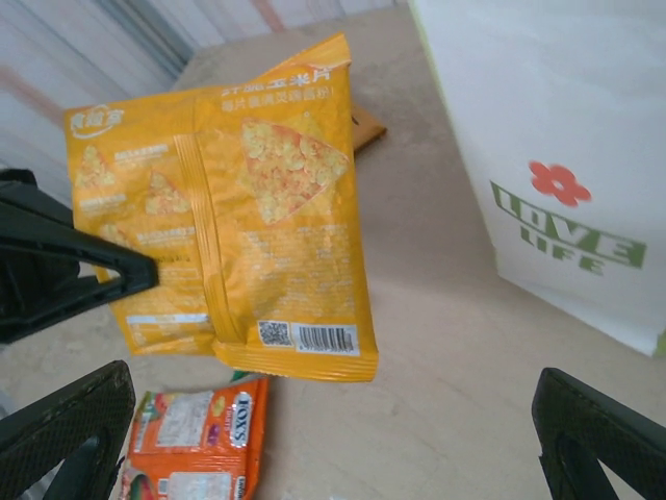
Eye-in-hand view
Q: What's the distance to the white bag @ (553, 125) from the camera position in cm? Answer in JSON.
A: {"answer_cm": 13.8}
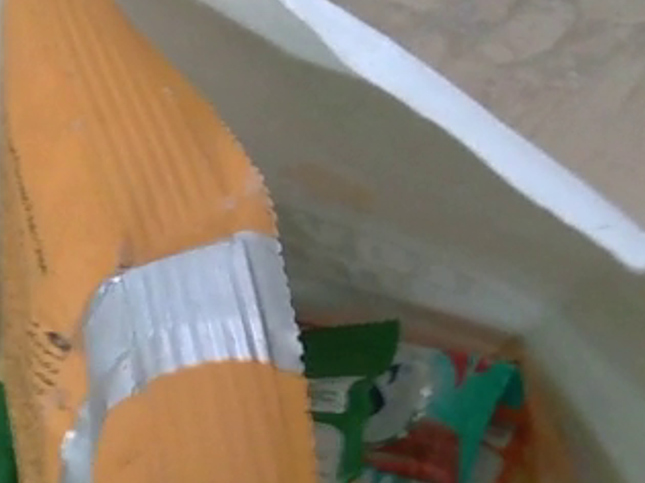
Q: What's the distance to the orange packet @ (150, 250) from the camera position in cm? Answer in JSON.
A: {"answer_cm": 8.5}
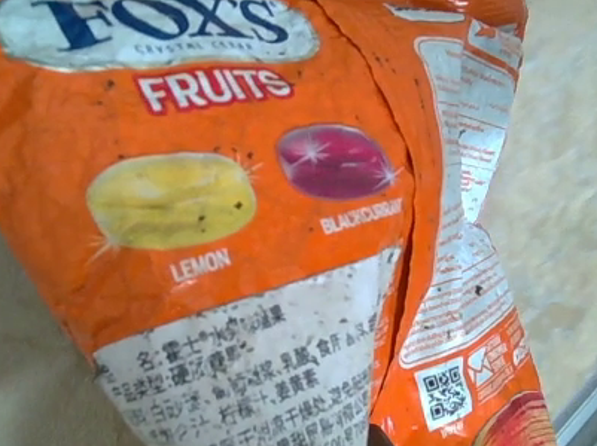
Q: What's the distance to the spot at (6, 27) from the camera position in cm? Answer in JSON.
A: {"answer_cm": 6.5}
